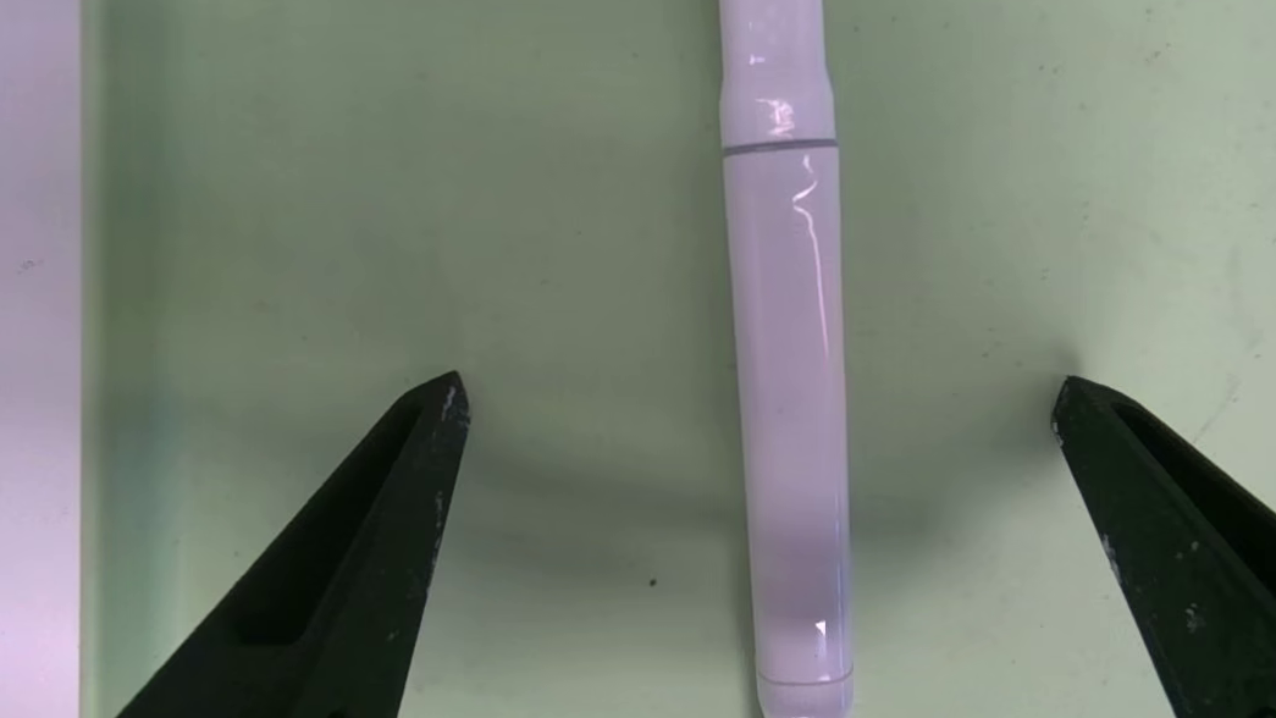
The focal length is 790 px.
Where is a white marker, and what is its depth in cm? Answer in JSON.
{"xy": [777, 97], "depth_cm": 9.9}
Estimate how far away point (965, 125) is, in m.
0.104
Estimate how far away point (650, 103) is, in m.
0.105
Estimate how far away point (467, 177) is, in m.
0.109
